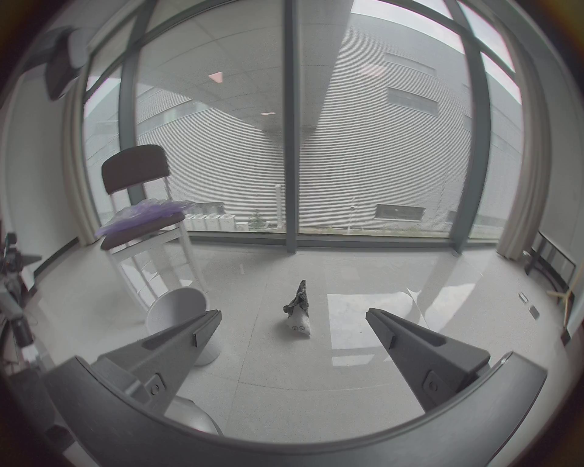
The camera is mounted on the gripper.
Measured in 3D, the distance from the spot at pixel (345, 320) to the spot at pixel (279, 99) is 1255 mm.
The depth of the spot at pixel (254, 307) is 704 mm.
The spot at pixel (279, 99) appears at a camera distance of 792 mm.
The real-world distance between the spot at pixel (373, 233) and the spot at pixel (302, 229) is approximately 541 mm.
Seen from the camera, the spot at pixel (302, 229) lies at a depth of 1171 mm.
